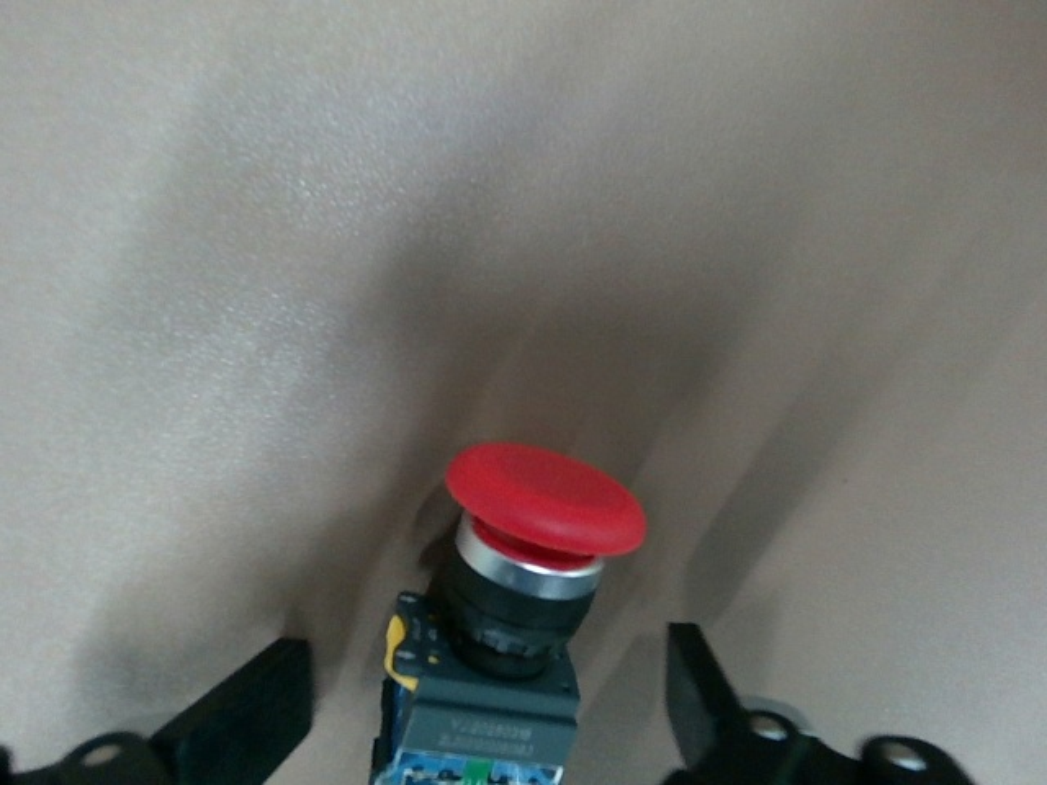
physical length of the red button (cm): 3.8
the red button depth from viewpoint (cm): 11.4
